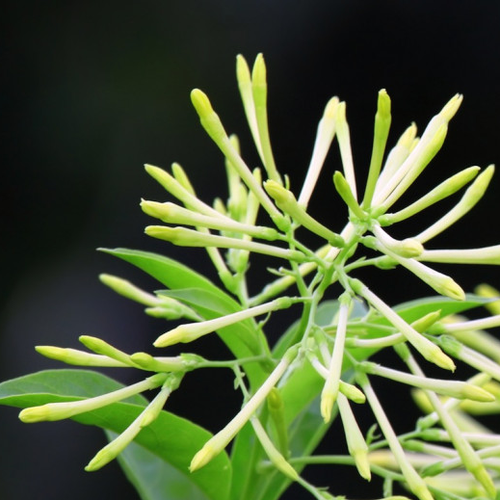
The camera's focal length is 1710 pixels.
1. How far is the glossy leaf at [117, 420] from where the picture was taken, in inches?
9.4 in
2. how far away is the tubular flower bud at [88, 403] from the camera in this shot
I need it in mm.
224 mm
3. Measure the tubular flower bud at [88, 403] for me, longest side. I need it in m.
0.020 m
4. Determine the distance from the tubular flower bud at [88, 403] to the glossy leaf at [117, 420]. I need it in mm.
14 mm
